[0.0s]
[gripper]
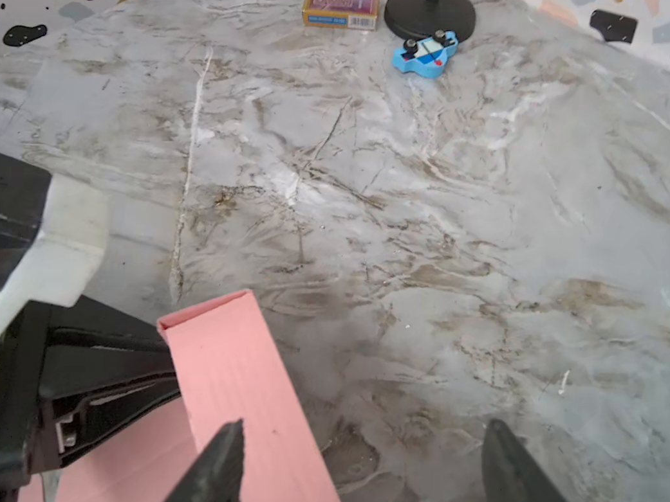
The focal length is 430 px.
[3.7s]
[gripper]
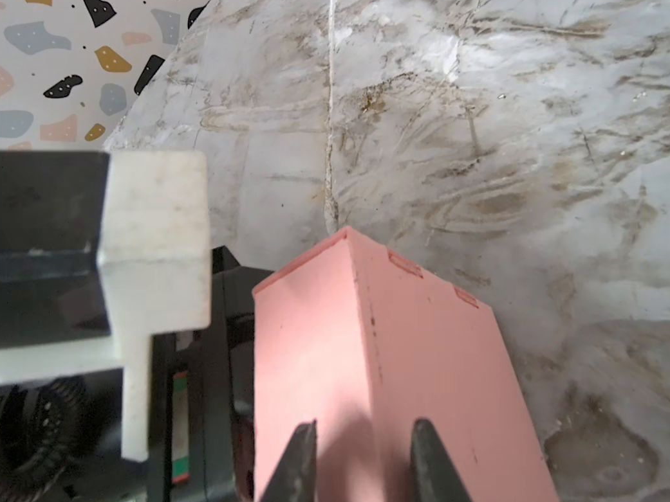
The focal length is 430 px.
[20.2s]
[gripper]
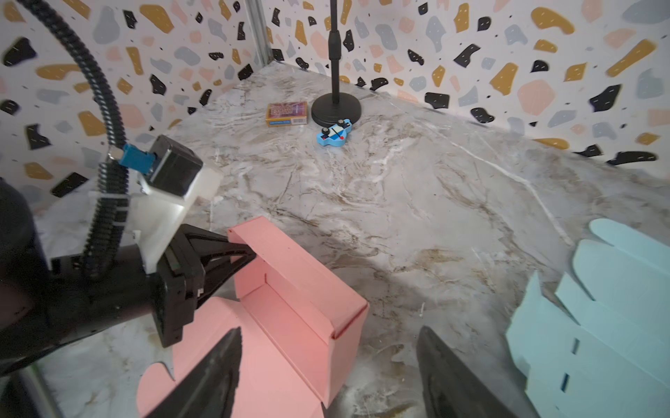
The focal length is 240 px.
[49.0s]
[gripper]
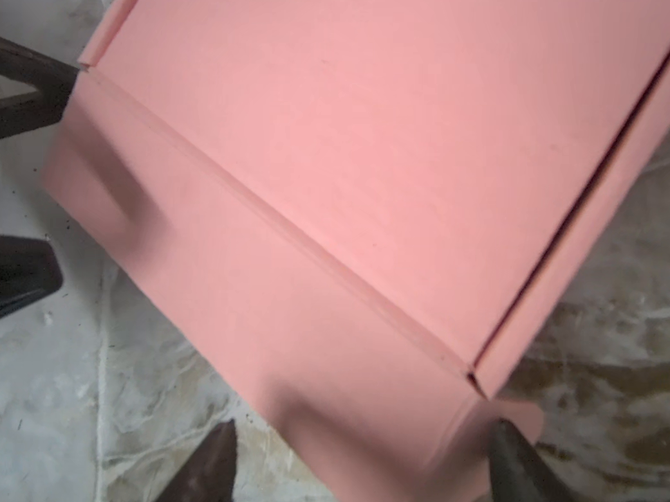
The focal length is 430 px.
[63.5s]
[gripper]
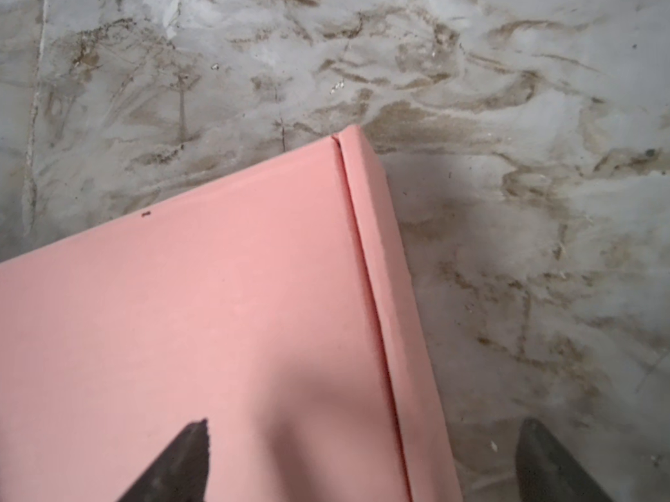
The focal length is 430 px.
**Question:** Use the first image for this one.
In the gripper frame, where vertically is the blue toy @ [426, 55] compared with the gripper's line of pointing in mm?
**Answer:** 4 mm up

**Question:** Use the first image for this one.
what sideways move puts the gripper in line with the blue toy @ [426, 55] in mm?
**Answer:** 76 mm right

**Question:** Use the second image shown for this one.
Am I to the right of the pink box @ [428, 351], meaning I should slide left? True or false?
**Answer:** false

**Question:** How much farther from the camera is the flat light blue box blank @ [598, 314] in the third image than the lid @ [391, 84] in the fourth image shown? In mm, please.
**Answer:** 171 mm

